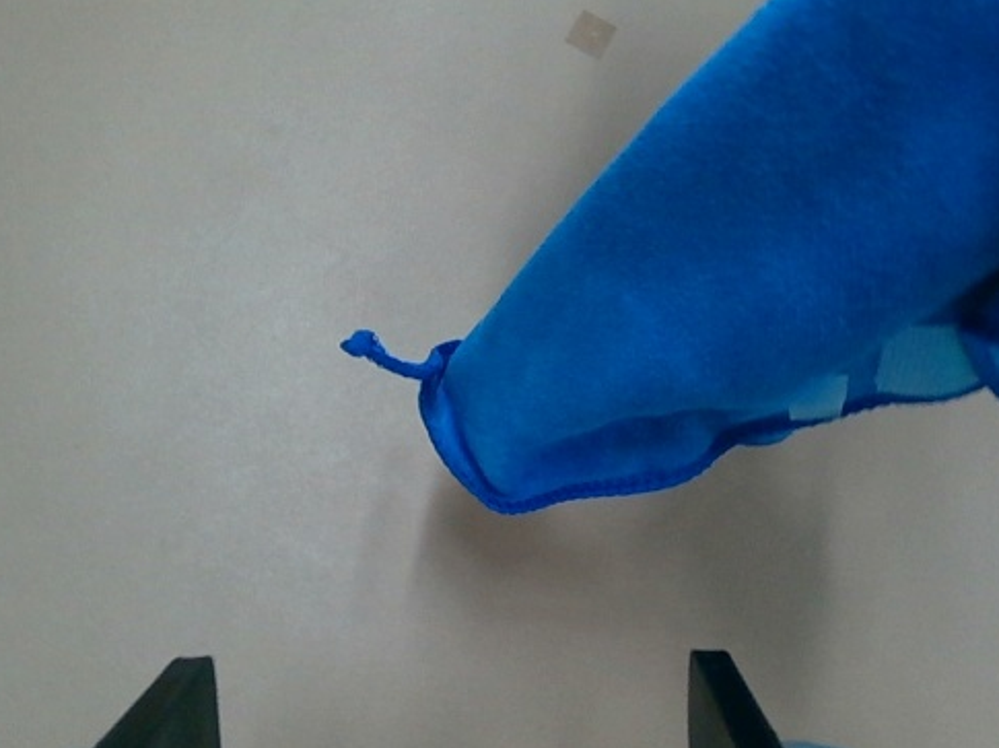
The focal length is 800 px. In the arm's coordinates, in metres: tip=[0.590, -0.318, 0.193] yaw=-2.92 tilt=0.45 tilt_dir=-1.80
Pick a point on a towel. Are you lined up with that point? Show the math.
Towel: at (892, 205)
Going straight down, the gripper lands at: (394, 650)
Gap right in the image ≈ 0.075 m
Gap up in the image ≈ 0.083 m
Image right, in the arm's axes = (cos(yaw), sin(yaw)) = (cos(-2.92), sin(-2.92)) = (-0.976, -0.220)
Image up, in the arm's axes = (-sin(yaw), cos(yaw)) = (0.220, -0.976)
Move = gap right × image right + gap up × image up = 0.075 × (-0.976, -0.220) + 0.083 × (0.220, -0.976) = (-0.055, -0.098) m
New position = tip + move = (0.590, -0.318) + (-0.055, -0.098) = (0.535, -0.416) m
Length of the move = √((-0.055)² + (-0.098)²) = 0.112 m
Lined up (within 0.02 m)? 0.112 ≥ 0.02, so no
